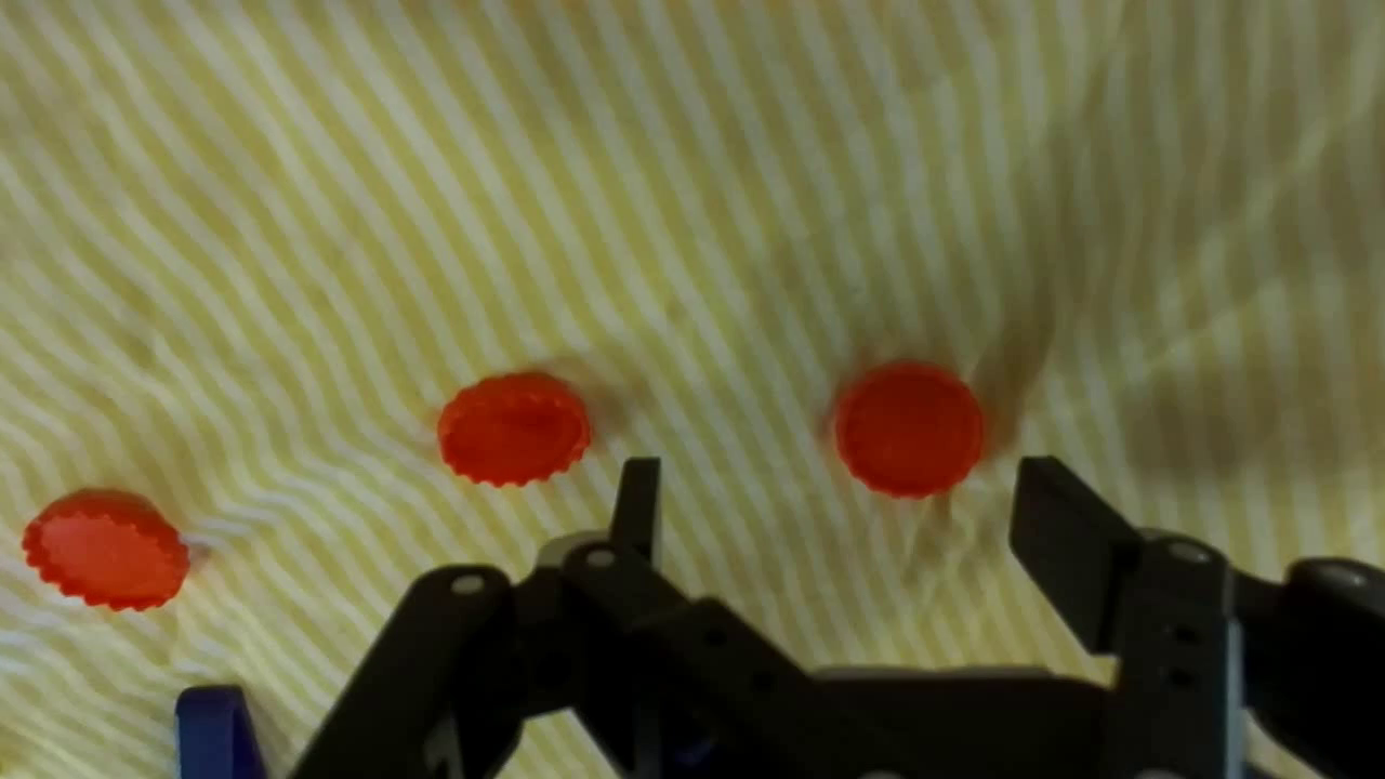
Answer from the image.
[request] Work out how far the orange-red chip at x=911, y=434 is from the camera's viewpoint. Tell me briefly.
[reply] Approximately 0.17 metres.
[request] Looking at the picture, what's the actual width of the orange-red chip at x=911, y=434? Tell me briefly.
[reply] Around 0.03 metres, I'd say.
